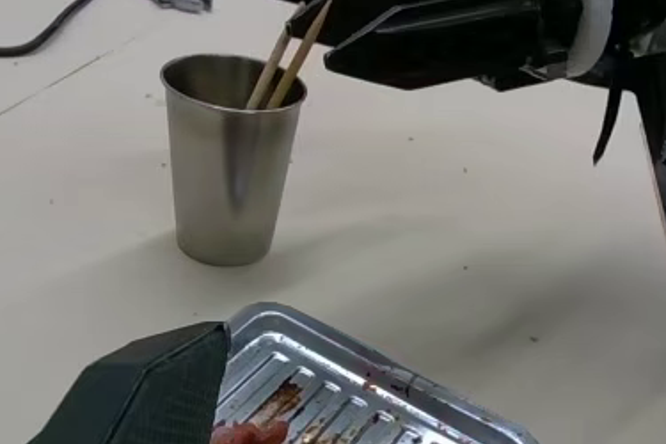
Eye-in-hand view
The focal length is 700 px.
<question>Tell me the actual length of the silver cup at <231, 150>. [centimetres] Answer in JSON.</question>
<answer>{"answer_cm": 9.7}</answer>
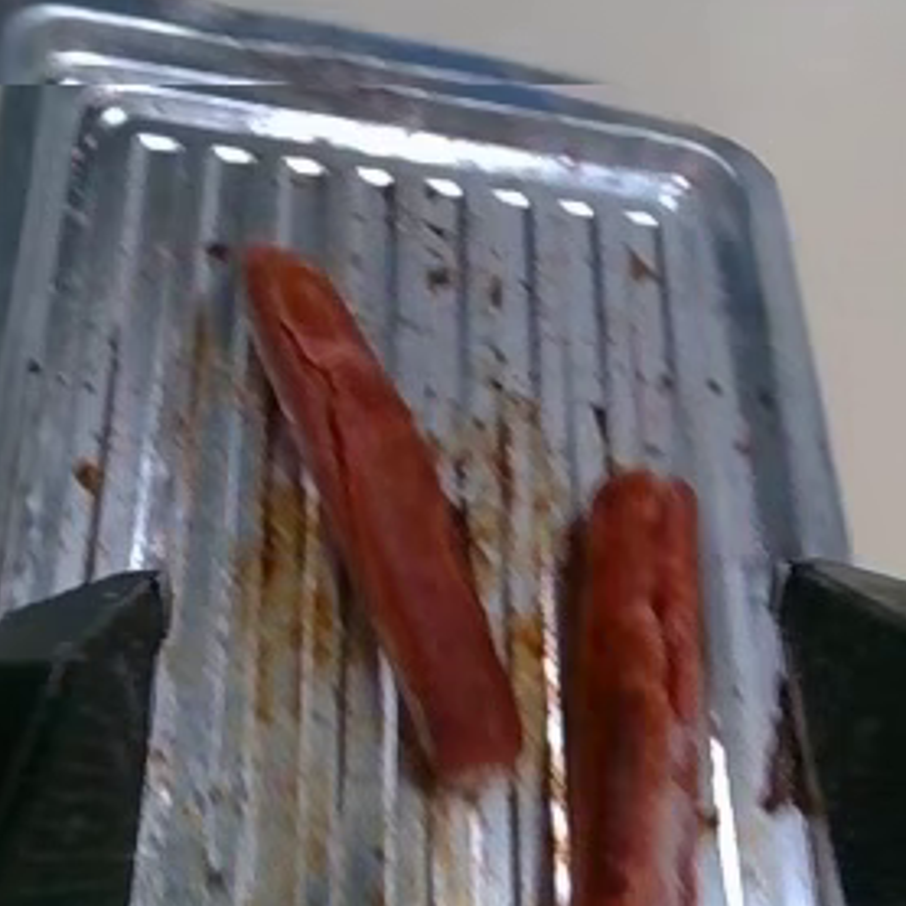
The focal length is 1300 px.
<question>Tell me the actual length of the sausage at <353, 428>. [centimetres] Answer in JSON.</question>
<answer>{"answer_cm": 8.7}</answer>
